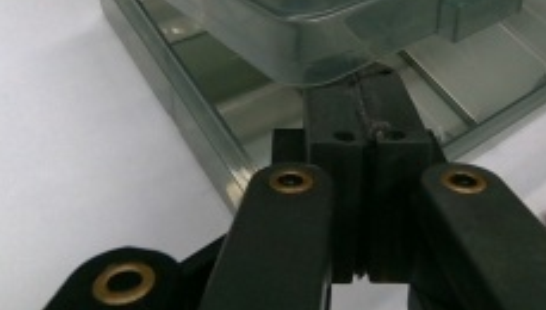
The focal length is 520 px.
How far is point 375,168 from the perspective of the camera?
80 millimetres

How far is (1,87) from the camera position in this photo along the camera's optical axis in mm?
179

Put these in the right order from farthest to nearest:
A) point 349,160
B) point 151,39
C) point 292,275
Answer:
point 151,39, point 349,160, point 292,275

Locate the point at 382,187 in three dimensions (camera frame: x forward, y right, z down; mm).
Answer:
(80, 17, 5)

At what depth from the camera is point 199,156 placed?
166mm

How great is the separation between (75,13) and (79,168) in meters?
0.069

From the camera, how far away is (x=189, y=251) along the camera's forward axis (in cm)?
15.7

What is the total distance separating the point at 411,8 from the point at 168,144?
10.9 cm

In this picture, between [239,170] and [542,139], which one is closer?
[239,170]

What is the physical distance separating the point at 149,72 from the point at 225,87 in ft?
0.087

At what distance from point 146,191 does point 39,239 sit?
3.2 centimetres

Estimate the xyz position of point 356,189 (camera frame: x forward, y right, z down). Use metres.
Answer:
(0.082, 0.013, 0.005)

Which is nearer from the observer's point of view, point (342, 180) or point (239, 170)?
point (342, 180)

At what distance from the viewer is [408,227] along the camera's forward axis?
0.266ft

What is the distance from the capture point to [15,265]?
0.150 meters

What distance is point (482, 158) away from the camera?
185mm

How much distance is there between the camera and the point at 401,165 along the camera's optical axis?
79mm

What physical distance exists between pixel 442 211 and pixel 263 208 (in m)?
0.024

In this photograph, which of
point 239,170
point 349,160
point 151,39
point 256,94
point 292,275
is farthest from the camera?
point 256,94

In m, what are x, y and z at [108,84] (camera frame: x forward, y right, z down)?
(0.185, -0.057, -0.025)

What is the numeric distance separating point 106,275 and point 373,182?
40mm

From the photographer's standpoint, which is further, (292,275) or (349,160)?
(349,160)

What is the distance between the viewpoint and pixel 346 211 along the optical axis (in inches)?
3.25
